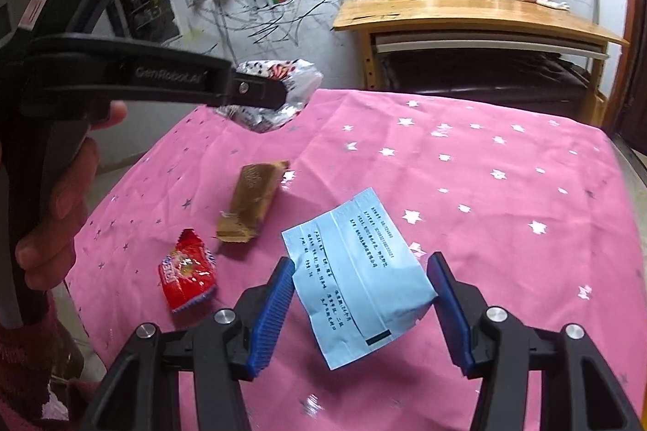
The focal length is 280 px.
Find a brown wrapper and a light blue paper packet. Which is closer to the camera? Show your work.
Brown wrapper: pixel (253, 200), depth: about 20.4 cm
Light blue paper packet: pixel (358, 273), depth: about 10.8 cm
Comparison: 10.8 < 20.4
Closer: light blue paper packet
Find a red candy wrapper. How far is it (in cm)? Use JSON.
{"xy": [191, 276], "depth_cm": 14.8}
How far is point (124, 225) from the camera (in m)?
0.228
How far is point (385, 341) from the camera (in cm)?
9.6
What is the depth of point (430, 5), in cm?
82.3
